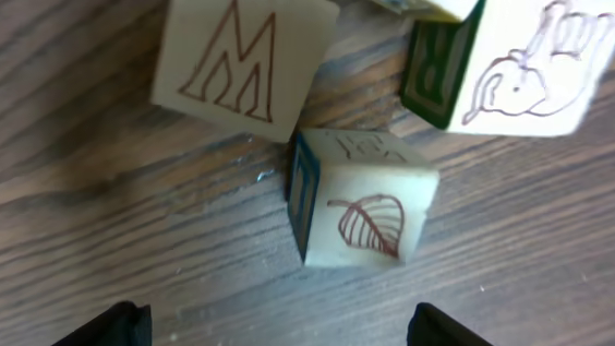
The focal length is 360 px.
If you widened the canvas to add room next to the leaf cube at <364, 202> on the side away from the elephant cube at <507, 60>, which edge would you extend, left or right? left
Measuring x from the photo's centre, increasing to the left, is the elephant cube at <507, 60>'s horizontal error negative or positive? negative
